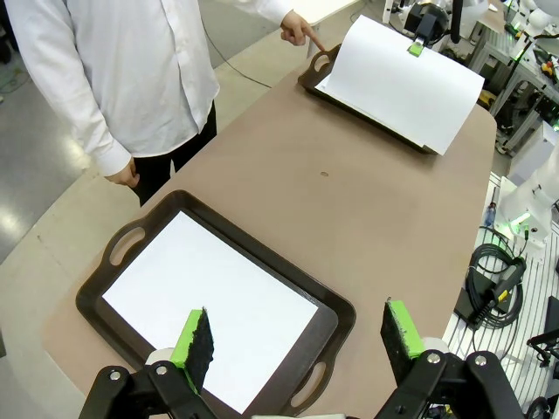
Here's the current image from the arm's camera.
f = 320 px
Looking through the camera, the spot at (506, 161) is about 1994 millimetres away.
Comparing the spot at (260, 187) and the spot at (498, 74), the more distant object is the spot at (498, 74).
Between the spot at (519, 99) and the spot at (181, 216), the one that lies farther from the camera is the spot at (519, 99).
